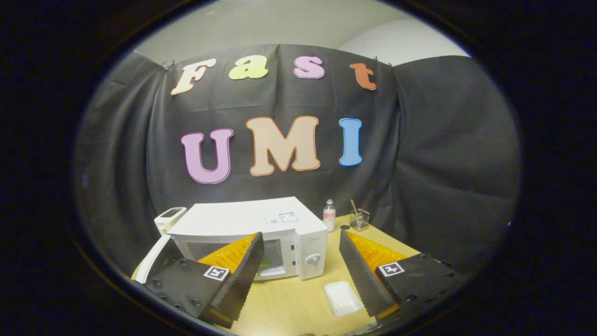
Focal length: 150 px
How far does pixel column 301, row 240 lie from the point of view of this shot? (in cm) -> About 31.8 centimetres.
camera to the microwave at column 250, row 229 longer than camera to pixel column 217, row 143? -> No.
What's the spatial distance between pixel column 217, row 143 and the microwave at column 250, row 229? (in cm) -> About 51.9 centimetres.
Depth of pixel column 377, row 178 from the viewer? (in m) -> Roughly 0.890 metres from the viewpoint.
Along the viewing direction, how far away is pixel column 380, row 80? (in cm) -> Roughly 75.8 centimetres from the viewpoint.
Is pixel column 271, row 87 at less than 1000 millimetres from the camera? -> Yes.
